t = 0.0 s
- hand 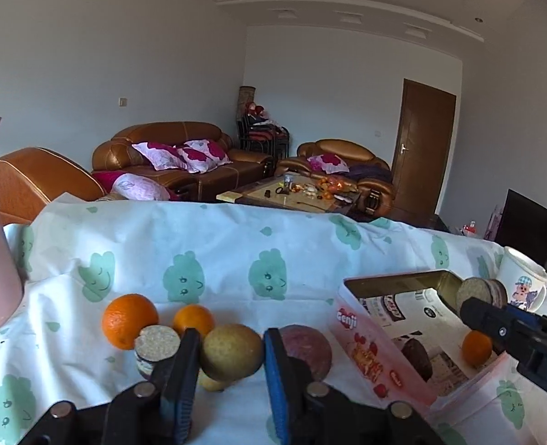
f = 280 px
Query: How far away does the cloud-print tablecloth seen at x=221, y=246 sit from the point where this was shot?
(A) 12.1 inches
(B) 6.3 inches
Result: (A)
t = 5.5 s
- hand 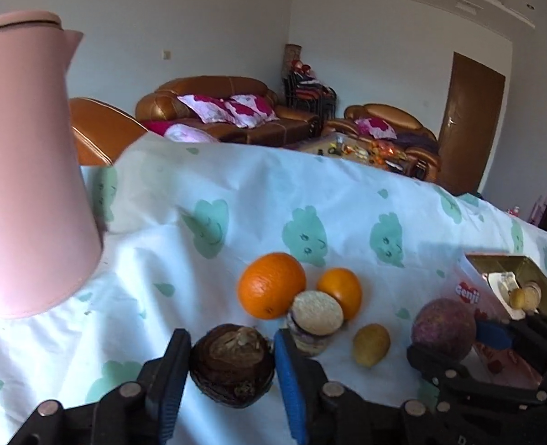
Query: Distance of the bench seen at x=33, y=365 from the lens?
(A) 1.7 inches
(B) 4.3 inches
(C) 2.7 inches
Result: (B)
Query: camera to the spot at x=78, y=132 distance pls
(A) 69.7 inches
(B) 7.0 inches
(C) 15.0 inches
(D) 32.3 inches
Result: (D)
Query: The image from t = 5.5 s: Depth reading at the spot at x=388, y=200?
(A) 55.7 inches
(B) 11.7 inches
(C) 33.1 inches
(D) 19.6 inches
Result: (B)
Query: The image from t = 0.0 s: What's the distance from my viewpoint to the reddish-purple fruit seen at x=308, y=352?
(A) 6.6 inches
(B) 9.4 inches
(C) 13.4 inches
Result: (A)
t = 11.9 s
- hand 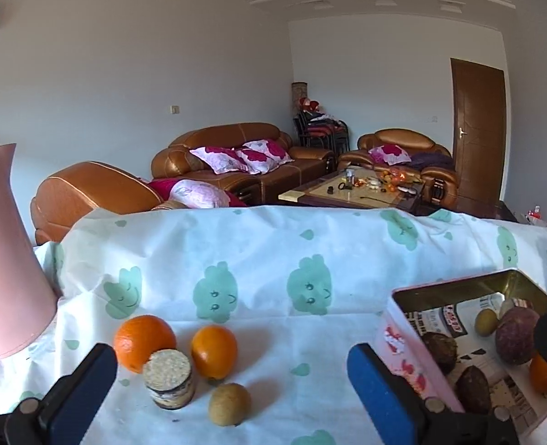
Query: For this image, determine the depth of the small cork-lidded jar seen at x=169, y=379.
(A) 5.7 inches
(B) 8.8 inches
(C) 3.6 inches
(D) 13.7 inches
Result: (A)
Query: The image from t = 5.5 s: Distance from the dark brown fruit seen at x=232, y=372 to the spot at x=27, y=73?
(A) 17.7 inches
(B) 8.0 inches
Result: (B)
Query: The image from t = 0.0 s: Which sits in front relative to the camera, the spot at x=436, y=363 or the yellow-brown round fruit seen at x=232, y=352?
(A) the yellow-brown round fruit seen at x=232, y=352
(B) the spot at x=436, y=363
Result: (A)
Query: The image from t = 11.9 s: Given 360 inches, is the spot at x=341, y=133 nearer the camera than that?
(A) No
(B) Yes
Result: (B)
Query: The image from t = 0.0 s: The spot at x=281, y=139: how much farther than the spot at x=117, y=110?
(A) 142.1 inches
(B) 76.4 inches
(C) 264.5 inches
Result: (B)
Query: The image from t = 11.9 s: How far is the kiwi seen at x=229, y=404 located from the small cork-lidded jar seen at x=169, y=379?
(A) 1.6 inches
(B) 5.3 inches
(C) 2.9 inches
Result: (A)
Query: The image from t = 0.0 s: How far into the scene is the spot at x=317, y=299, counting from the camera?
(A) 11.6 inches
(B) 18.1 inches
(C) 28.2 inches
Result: (A)
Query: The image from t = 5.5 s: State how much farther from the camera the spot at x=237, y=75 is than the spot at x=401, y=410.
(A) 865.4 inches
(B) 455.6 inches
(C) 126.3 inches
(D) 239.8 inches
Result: (C)
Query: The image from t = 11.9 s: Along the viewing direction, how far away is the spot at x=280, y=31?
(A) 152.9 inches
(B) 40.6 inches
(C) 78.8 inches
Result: (A)
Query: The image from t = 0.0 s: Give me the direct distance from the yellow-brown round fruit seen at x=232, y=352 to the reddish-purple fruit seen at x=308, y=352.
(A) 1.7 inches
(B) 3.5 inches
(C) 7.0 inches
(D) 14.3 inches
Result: (B)
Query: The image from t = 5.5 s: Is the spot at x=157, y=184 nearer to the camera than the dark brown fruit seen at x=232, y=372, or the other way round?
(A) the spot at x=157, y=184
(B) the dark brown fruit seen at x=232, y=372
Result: (B)
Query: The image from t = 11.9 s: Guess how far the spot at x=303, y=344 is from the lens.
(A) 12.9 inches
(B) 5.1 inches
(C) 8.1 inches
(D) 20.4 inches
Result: (C)
